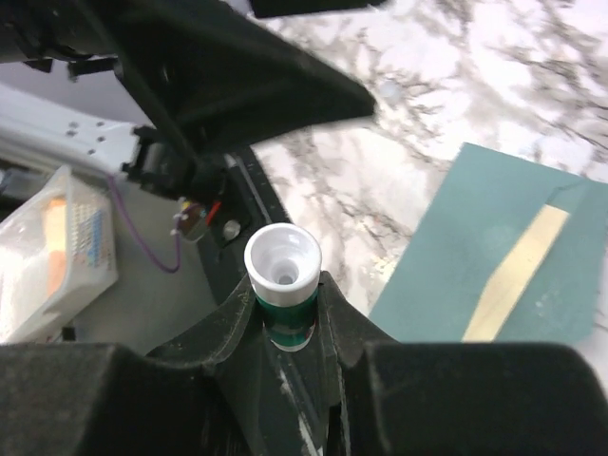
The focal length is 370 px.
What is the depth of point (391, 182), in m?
0.41
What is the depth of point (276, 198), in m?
0.50
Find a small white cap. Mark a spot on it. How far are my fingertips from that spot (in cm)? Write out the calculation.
Where the fingertips would meet: at (291, 279), depth: about 14.9 cm
Small white cap: at (281, 252), depth: about 10.0 cm
Ahead = object depth - fingertip depth = 10.0 - 14.9 = -4.9 cm
Right of the fingertips: about -0.1 cm
Down from the fingertips: about -1.4 cm
Distance = sqrt(ahead^2 + right^2 + down^2) = sqrt((-4.9)^2 + (-0.1)^2 + (-1.4)^2) = 5.1 cm
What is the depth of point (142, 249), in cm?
66.8
